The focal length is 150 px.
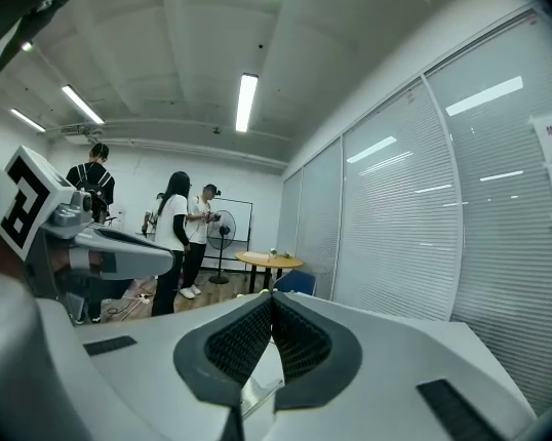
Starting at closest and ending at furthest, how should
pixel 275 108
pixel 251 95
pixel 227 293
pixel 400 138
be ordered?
1. pixel 400 138
2. pixel 251 95
3. pixel 227 293
4. pixel 275 108

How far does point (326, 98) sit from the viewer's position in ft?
6.660

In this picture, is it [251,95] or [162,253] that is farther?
[251,95]

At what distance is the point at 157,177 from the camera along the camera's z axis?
3.090 meters

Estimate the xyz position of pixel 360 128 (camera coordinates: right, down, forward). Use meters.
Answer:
(0.905, -0.968, 1.381)

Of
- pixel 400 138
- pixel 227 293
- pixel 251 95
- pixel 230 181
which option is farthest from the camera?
pixel 230 181

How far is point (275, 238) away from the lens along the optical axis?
3.731 meters

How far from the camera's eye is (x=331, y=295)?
60.32 inches

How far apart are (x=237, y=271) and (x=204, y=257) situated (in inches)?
33.23

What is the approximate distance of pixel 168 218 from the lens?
1.133 m

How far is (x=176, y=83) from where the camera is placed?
2.086 m

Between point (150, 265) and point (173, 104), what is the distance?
14.139ft

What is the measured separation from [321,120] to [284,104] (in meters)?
1.012

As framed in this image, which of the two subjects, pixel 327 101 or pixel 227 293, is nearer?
pixel 327 101

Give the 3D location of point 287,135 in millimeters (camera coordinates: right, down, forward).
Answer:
(306, -2119, 3567)

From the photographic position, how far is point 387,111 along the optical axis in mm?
1037

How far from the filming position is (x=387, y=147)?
1.076 metres

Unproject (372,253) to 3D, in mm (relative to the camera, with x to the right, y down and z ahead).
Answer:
(797, 277, 1148)

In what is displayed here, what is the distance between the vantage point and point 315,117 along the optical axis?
2.366 metres

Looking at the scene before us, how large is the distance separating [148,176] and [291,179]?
3.471 meters

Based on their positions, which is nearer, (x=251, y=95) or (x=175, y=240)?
(x=175, y=240)

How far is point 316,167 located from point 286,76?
1663 mm

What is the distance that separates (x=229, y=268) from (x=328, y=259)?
2.578 meters
